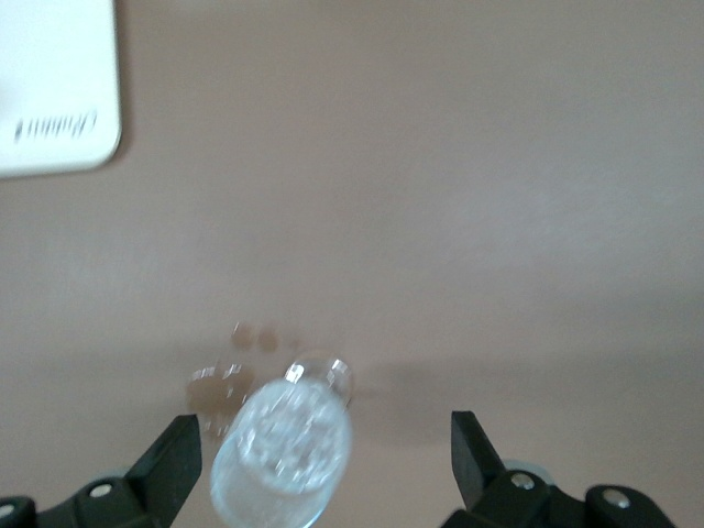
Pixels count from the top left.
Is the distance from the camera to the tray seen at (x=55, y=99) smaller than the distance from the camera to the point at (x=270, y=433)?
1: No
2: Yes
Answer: 1
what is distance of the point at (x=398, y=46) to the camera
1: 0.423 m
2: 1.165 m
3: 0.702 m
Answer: 1
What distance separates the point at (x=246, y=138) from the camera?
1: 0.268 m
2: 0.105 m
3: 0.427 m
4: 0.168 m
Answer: 3
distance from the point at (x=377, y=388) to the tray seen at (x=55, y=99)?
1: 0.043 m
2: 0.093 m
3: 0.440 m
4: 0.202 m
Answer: 3
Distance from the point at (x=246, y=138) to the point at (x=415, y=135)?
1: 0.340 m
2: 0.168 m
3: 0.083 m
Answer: 2
